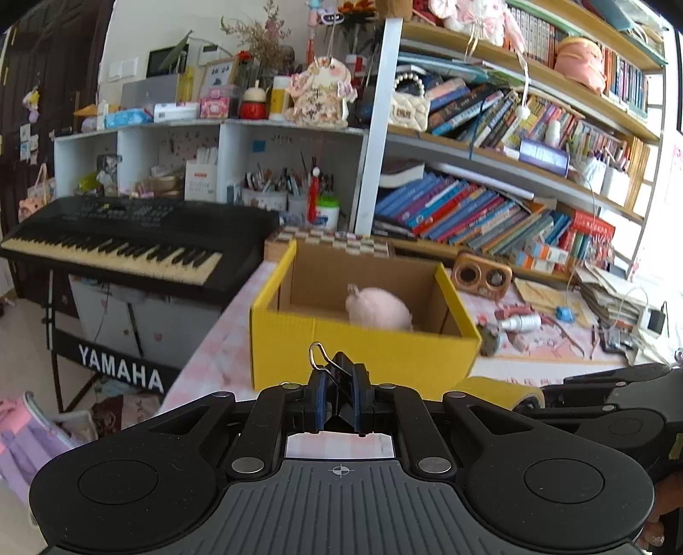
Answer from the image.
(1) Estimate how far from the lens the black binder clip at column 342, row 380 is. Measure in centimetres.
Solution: 12.6 centimetres, roughly.
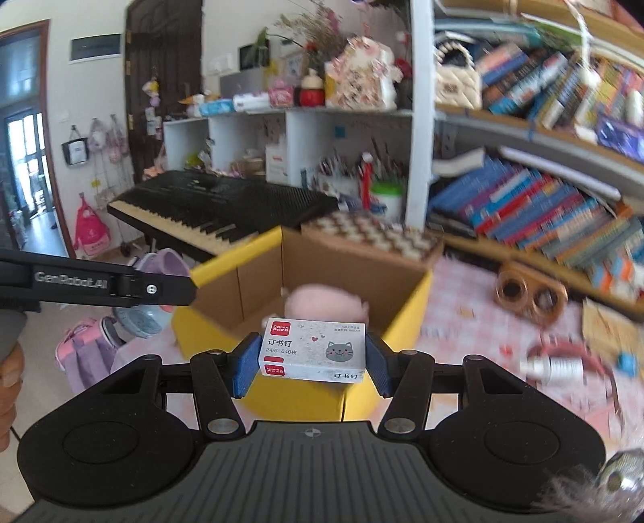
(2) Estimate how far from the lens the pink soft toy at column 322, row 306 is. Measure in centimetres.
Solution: 36.7 centimetres, roughly.
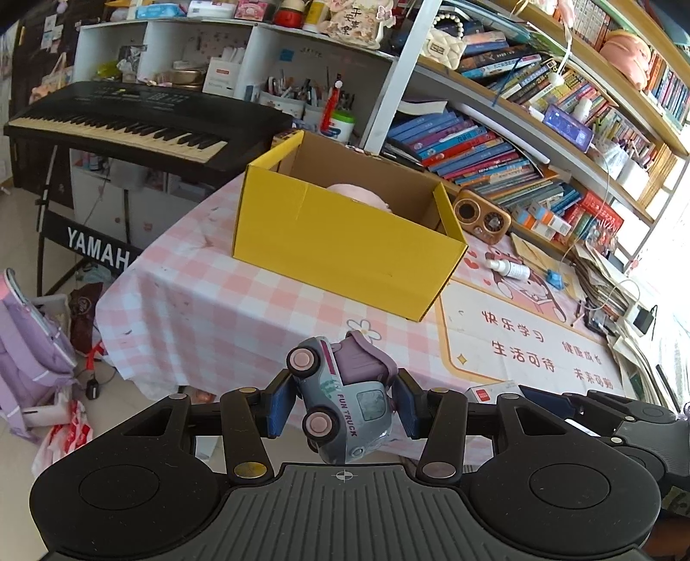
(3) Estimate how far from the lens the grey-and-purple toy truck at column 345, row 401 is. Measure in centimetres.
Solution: 12.3 centimetres, roughly.
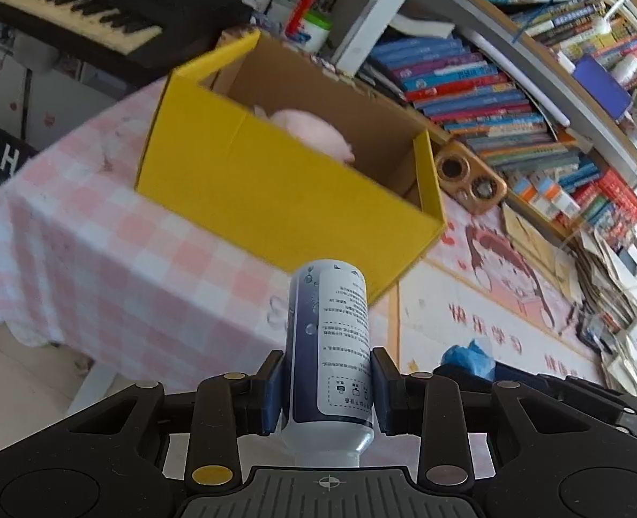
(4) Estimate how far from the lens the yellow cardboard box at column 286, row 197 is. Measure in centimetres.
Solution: 30.2 centimetres, roughly.
